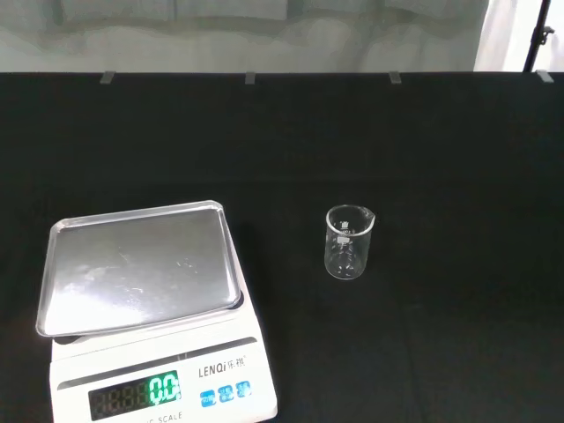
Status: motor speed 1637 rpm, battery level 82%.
Report the depth value at the spot at pixel (x=472, y=148). (Unit: centimeters) No need to be exact.
84
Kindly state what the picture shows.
The picture shows a digital weighing scale and a clear glass beaker placed on a black surface.
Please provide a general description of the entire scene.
A white digital scale with a silver metal tray rests on a black surface, and its lit display is visible at the front. An empty clear glass beaker stands to the right of the scale. A pale curtain hangs in the background beyond the black surface.
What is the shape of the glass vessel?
The glass vessel is cylindrical.
Work out how far the spot at pixel (x=99, y=246) is from the scale at (x=151, y=309). (Unit: centimeters) No need to be exact.
11
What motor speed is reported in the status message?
1637 rpm
